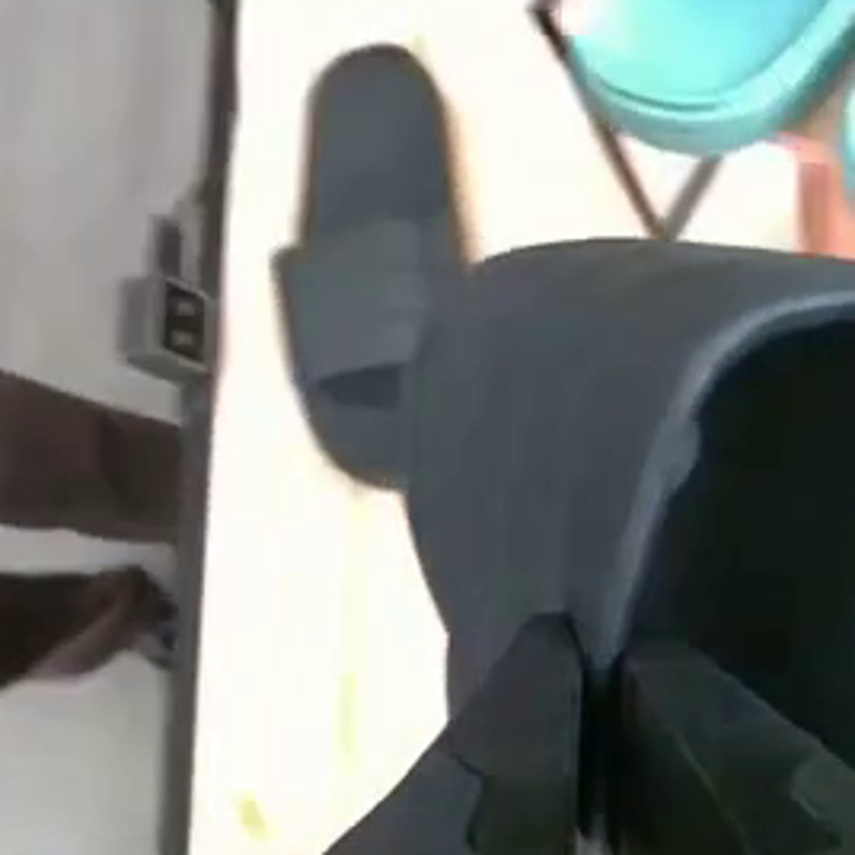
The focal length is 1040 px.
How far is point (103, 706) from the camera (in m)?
1.563
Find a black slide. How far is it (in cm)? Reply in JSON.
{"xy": [374, 256], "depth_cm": 48.5}
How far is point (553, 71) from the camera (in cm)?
54.2
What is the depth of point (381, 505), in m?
0.525
